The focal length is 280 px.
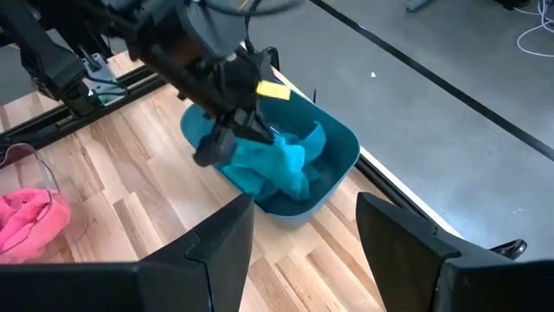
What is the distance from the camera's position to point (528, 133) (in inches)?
61.94

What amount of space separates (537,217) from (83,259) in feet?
5.825

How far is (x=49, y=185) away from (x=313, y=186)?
502 millimetres

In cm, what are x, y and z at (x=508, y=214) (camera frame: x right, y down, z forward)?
(108.6, 27.6, 133.7)

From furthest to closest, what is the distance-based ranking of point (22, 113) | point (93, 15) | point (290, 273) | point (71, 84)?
point (22, 113), point (71, 84), point (290, 273), point (93, 15)

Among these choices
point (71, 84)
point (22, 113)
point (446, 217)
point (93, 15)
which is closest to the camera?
point (93, 15)

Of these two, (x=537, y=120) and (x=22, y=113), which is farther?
(x=537, y=120)

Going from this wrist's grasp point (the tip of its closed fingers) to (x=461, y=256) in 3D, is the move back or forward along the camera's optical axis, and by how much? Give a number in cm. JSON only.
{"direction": "back", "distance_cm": 4.9}

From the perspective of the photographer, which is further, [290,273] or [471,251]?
[290,273]

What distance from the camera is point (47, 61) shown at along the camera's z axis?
0.478 meters

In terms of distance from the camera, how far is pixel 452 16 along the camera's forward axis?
2.165 meters

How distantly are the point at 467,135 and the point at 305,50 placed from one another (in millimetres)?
1166

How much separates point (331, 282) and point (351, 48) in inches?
74.27

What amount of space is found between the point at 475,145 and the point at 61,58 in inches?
71.00

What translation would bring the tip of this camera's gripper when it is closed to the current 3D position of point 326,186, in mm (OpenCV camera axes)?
(69, 35, 397)

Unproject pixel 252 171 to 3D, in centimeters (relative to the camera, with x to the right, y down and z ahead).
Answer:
(-5.2, 2.4, 48.7)

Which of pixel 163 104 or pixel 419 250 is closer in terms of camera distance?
pixel 419 250

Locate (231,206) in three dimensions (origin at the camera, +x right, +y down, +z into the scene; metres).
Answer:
(-0.016, 0.016, 0.091)

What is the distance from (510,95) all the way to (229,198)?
198.1cm

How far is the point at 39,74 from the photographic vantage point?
483 millimetres

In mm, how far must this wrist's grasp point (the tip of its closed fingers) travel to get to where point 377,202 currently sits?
26

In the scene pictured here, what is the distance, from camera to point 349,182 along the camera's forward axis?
0.532m

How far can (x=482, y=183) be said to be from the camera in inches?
56.09

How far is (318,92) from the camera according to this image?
1794 millimetres

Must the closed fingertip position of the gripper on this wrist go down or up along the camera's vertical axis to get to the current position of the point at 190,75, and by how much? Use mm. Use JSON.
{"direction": "up", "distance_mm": 110}

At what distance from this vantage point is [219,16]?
26.6cm

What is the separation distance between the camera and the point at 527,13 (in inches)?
84.38
